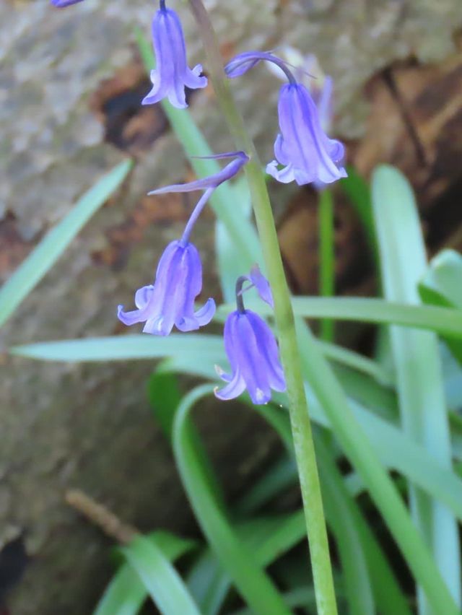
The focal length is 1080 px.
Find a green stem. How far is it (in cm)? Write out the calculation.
Pixel: (326, 258)
Edge pixels: (325, 188), (326, 340)
Apparent size = sqrt((326 - 325)^2 + (340 - 188)^2) = 152 px
Real size ≈ 4.1 cm
Depth = focal length * real size / apparent size = 1080 * 4.1 / 152 = 29.1 cm
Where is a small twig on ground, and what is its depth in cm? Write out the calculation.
Pixel: (100, 516)
Edge pixels: (66, 491), (132, 538)
Apparent size = sqrt((132 - 66)^2 + (538 - 491)^2) = 81 px
Real size ≈ 2.0 cm
Depth = focal length * real size / apparent size = 1080 * 2.0 / 81 = 26.7 cm
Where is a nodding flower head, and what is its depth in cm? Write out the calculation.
Pixel: (297, 129)
Edge pixels: (257, 51), (326, 182)
Apparent size = sqrt((326 - 257)^2 + (182 - 51)^2) = 148 px
Real size ≈ 2.2 cm
Depth = focal length * real size / apparent size = 1080 * 2.2 / 148 = 16.1 cm
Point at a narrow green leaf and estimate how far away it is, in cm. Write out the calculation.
Pixel: (125, 348)
Edge pixels: (11, 351), (221, 345)
Apparent size = sqrt((221 - 11)^2 + (351 - 345)^2) = 210 px
Real size ≈ 4.7 cm
Depth = focal length * real size / apparent size = 1080 * 4.7 / 210 = 24.2 cm
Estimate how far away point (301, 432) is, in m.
0.17
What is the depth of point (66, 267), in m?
0.26
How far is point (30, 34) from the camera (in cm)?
25.7
